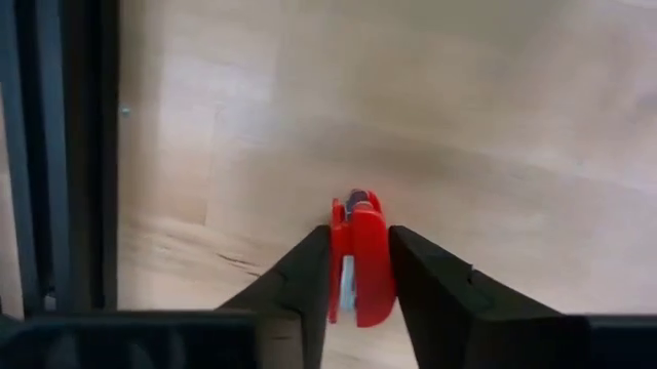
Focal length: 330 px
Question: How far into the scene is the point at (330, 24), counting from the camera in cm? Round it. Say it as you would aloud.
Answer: Nine centimetres

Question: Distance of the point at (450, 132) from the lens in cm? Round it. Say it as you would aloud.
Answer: Nine centimetres

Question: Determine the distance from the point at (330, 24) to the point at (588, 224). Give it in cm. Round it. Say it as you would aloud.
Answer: Nine centimetres

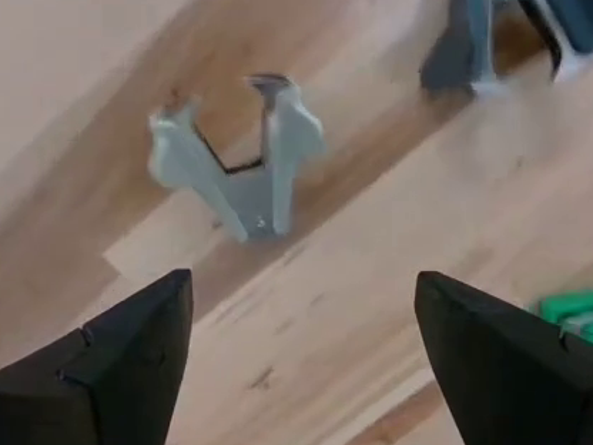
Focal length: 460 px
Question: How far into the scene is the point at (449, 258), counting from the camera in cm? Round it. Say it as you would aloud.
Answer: Nineteen centimetres

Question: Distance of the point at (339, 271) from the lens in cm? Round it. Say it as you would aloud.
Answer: Eighteen centimetres

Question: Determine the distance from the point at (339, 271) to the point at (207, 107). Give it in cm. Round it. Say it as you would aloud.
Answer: Eight centimetres

